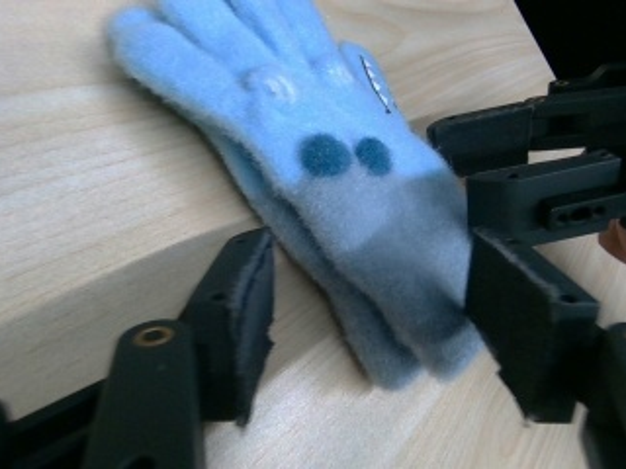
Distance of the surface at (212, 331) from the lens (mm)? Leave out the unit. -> 67
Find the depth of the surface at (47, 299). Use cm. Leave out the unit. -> 8.3
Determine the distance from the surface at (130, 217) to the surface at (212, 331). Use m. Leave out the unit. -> 0.044
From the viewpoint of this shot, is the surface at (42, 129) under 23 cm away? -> yes
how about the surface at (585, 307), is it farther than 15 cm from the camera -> no
